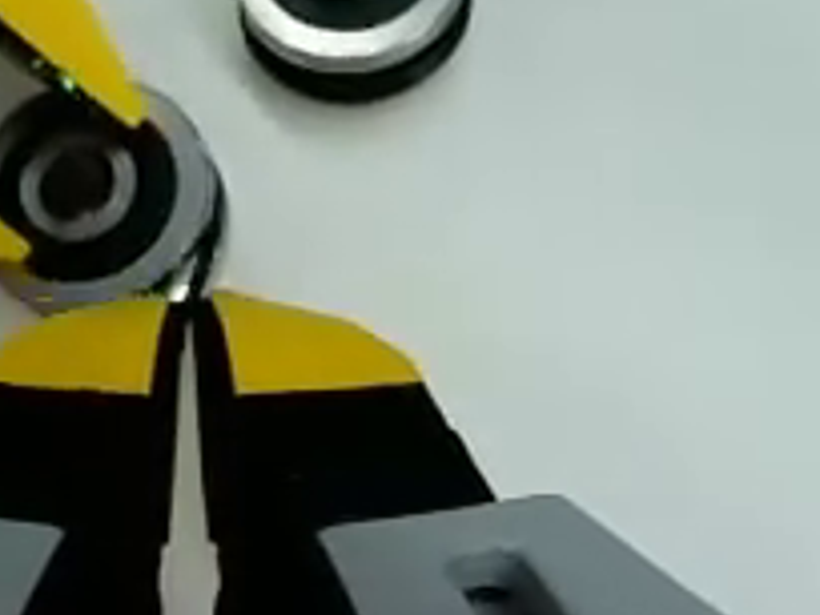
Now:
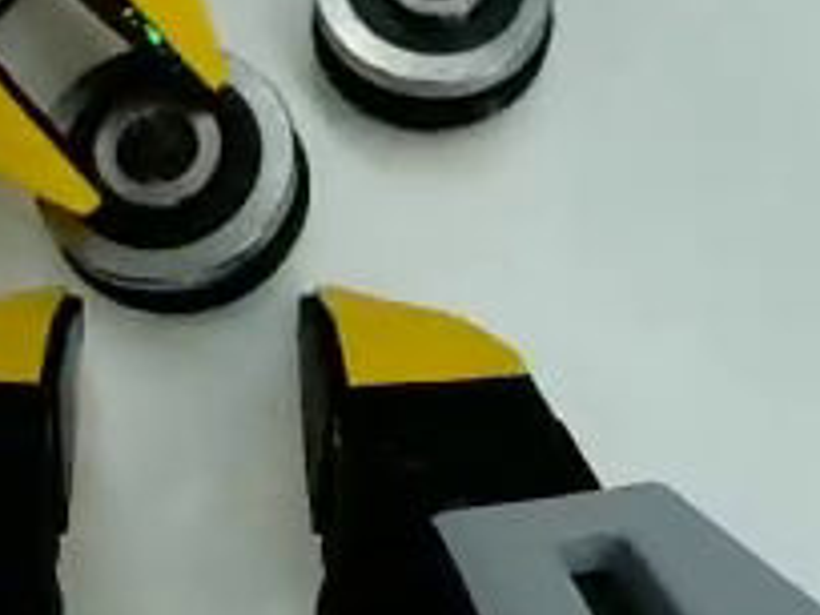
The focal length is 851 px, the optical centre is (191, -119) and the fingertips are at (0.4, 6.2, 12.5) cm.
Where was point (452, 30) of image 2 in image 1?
[368, 5]
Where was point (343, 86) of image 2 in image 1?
[272, 67]
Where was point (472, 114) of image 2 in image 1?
[400, 82]
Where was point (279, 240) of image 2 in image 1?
[202, 254]
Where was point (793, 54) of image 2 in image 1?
out of view
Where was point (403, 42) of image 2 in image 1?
[322, 22]
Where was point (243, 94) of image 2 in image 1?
[156, 122]
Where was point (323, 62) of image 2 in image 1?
[250, 47]
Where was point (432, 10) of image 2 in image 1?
out of view
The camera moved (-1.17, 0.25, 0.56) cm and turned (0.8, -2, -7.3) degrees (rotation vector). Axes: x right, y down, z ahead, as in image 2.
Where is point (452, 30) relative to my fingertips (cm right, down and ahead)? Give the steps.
Match in image 1: (368, 5)
Lens distortion: too large to triangulate
Estimated depth: about 13.2 cm
Right of the camera: about 4.2 cm
Down from the camera: about 2.4 cm
Offset = (right, down, depth) - fingertips = (4.2, 2.4, 13.2) - (0.4, 6.2, 12.5) = (3.8, -3.8, 0.7) cm
Between the fingers? no
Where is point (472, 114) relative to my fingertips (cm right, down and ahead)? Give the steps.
Match in image 1: (400, 82)
Lens distortion: too large to triangulate
Estimated depth: about 13.3 cm
Right of the camera: about 4.7 cm
Down from the camera: about 3.9 cm
Offset = (right, down, depth) - fingertips = (4.7, 3.9, 13.3) - (0.4, 6.2, 12.5) = (4.3, -2.3, 0.8) cm
Between the fingers? no
